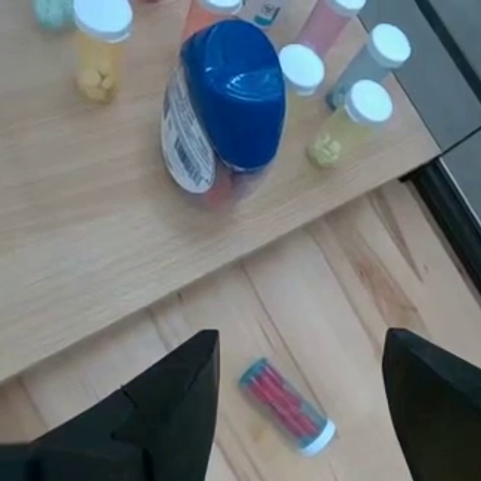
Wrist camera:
Q: Does the extended centerline of the gripper come within 50 mm of the pale yellow white-capped bottle near x=106, y=46?
A: No.
Q: Which direction, left or right, aligns the end effector with the red-filled vial near x=309, y=428?
A: Right.
Q: How far forward of the tool tip is the pale yellow white-capped bottle near x=106, y=46, along the tool axis?
A: 156 mm.
Q: Operator here: in the gripper camera, should I jog up or down to aim at the red-filled vial near x=309, y=428?
A: Down.
Q: how far do the fingers have to go forward to get to the red-filled vial near x=309, y=428
A: 143 mm.
